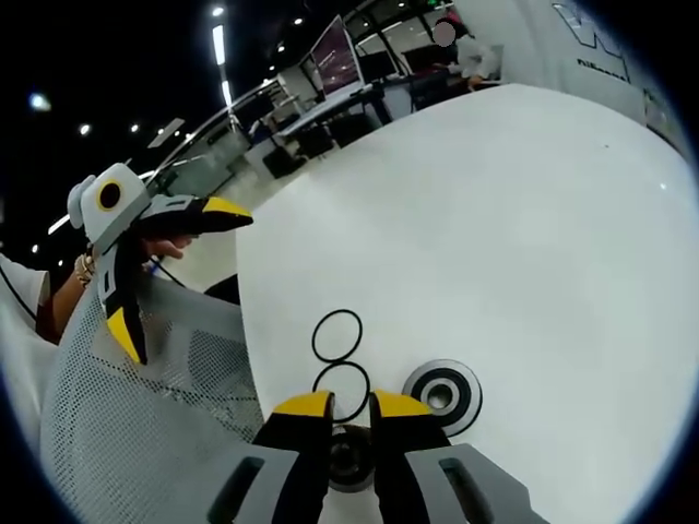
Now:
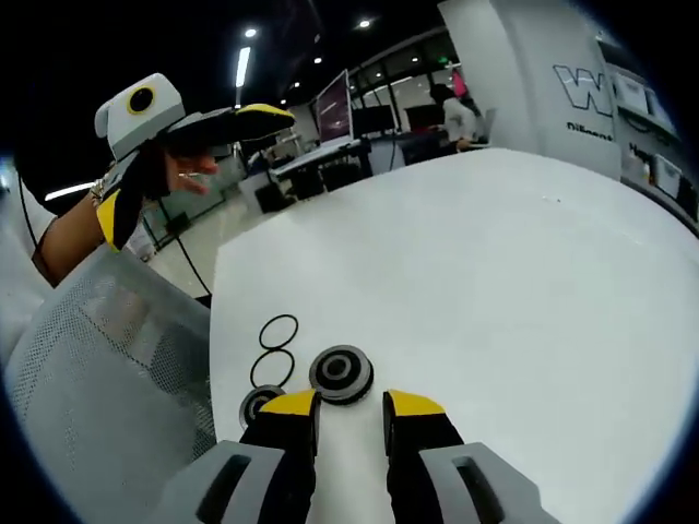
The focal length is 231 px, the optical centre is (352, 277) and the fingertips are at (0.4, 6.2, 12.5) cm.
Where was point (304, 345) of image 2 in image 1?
[376, 353]
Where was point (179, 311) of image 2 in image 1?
[205, 318]
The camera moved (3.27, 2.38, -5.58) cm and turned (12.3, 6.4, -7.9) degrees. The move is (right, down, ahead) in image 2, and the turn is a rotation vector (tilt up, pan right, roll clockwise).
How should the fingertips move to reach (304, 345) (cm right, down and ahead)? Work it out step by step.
Match in image 1: (376, 353)
Lens distortion: small
Without the rotation = (376, 353) rotated by (-12.3, -6.4, 7.9) degrees = (336, 414)
Parallax in y = 414 − 345 = 69 px
Pixels from centre = 414 − 277 = 137 px
Depth = (focal length × move down − pixels from centre × move ahead) / parallax = (231 × 2.38 − 137 × (-5.58)) / 69 = (549.78 − (-764.46)) / 69 = 1314.24 / 69 = 19.0 cm
Right of the camera ≈ -4.1 cm
Down from the camera ≈ 5.8 cm
Offset = (right, down, depth) − fingertips = (-4.1, 5.8, 19.0) − (0.4, 6.2, 12.5) = (-4.5, -0.4, 6.5) cm
Would closing now pinch that exact spot? no
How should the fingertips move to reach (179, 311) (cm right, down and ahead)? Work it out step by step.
Match in image 1: (205, 318)
Lens distortion: too large to triangulate
Depth by eye ≈ 24.8 cm
Right of the camera ≈ -23.5 cm
Down from the camera ≈ 4.6 cm
Offset = (right, down, depth) − fingertips = (-23.5, 4.6, 24.8) − (0.4, 6.2, 12.5) = (-23.9, -1.6, 12.3) cm
Would closing now pinch that exact spot? no
